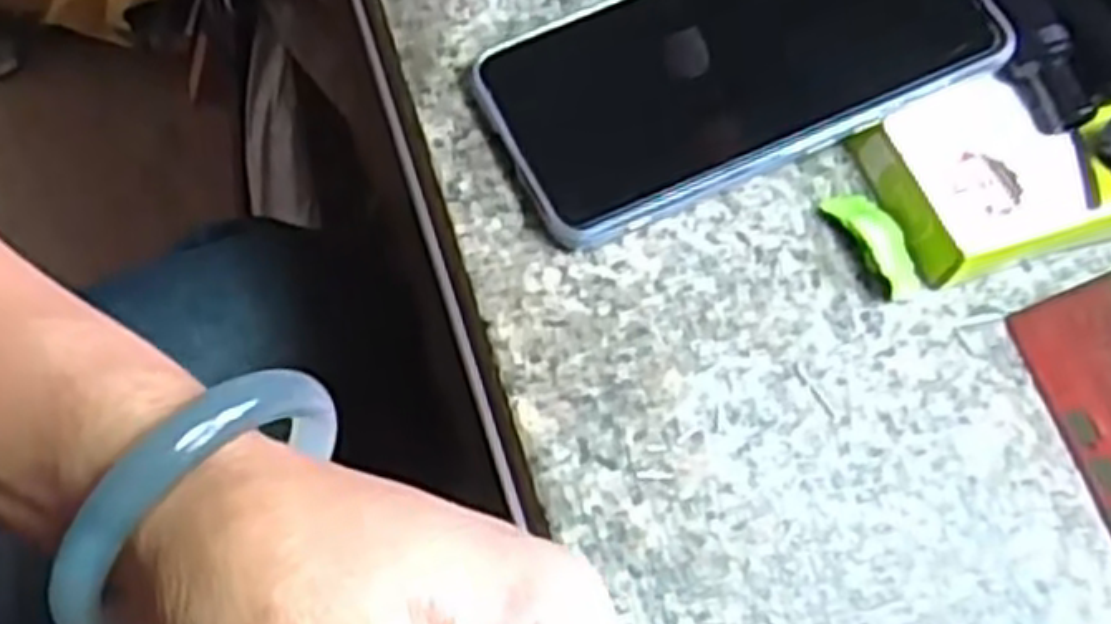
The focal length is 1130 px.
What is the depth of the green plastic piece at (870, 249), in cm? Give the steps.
Edges: (838, 195), (916, 295)
Real size ≈ 4.0 cm
Size in pixels = √((916 - 838)² + (295 - 195)²) = 127 px
Distance = focal length · real size / size in pixels = 1130 · 4.0 / 127 = 35.6 cm
